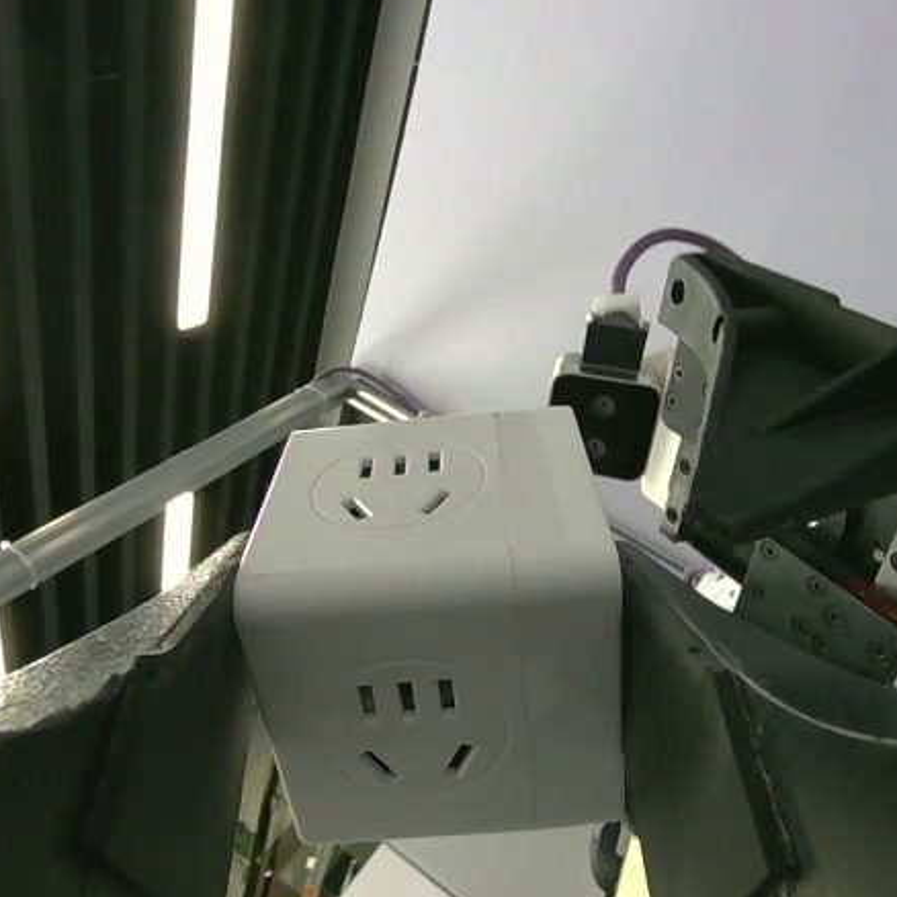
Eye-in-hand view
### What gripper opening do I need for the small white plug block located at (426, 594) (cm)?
Approx. 5.6 centimetres.

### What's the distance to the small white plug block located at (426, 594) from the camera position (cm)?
Approx. 11.8 centimetres.

